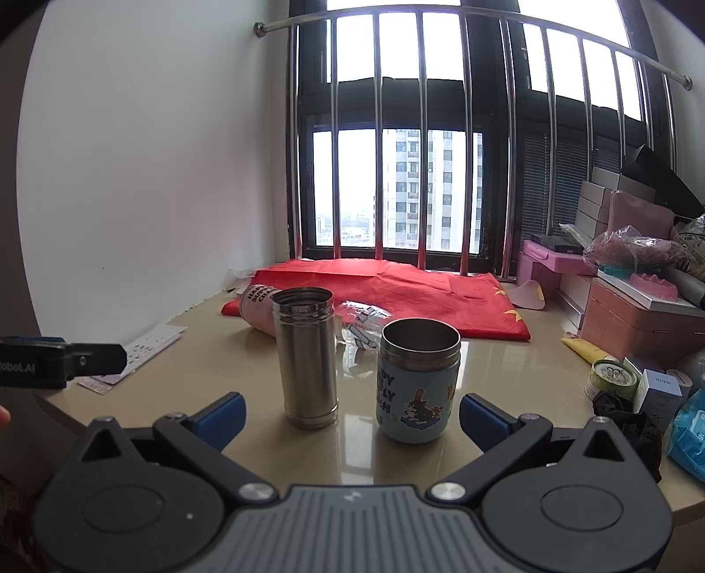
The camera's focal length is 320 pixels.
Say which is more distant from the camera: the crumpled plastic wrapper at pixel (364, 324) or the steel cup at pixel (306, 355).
Probably the crumpled plastic wrapper.
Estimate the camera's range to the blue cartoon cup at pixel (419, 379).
Estimated at 28.9cm.
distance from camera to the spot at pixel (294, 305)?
Depth: 32.5cm.
